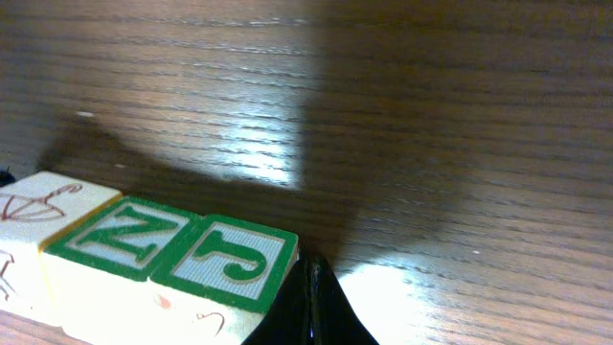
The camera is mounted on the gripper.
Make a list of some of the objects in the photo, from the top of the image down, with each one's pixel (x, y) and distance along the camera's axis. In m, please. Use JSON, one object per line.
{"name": "wooden alphabet block", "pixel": [37, 209], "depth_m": 0.086}
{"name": "wooden alphabet block", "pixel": [99, 272], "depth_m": 0.073}
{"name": "wooden alphabet block", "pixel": [218, 283], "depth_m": 0.074}

